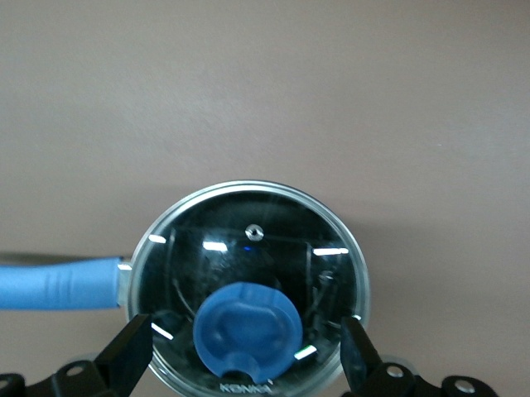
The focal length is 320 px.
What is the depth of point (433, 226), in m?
0.32
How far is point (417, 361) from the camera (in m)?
0.34
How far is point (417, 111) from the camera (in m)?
0.31
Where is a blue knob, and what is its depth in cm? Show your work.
Location: (246, 332)
Opposite edges: (193, 323), (301, 341)
Size in pixels = √((301 − 193)² + (341 − 323)²) = 109 px
Actual size ≈ 6.3 cm
Depth = focal length × actual size / size in pixels = 320 × 6.3 / 109 = 18.5 cm
